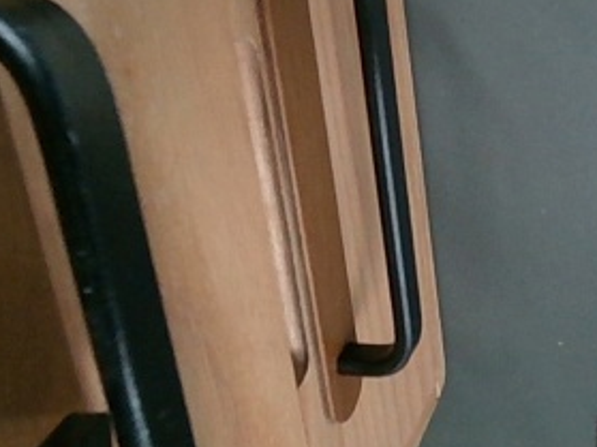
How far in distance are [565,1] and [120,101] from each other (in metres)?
0.238

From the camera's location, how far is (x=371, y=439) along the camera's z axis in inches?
14.01

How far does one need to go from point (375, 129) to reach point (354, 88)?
0.063 metres

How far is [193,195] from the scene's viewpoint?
22.2 cm

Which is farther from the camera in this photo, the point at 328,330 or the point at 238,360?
the point at 328,330

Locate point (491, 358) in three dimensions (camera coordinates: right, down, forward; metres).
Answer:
(0.106, 0.074, 0.451)

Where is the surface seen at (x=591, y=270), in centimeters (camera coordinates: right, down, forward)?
(14.7, 2.4, 40.4)

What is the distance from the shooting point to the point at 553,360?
43.5cm

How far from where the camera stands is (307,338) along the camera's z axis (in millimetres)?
296

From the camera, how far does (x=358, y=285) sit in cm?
33.4

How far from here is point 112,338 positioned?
137 mm

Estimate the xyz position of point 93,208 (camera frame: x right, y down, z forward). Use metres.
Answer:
(-0.031, -0.003, 0.130)

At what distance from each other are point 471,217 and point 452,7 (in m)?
0.109

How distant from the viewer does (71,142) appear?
0.413ft

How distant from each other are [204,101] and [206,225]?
34mm

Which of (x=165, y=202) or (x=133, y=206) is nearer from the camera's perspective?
(x=133, y=206)

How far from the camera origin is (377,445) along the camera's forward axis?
36.5cm

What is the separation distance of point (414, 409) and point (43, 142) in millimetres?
315

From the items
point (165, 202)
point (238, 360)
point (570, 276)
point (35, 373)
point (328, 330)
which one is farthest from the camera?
point (570, 276)

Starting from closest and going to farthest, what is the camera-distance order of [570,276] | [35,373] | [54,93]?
[54,93] → [35,373] → [570,276]

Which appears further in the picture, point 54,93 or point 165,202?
point 165,202

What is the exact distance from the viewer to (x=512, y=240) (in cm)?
41.6

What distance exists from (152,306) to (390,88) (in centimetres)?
14.3
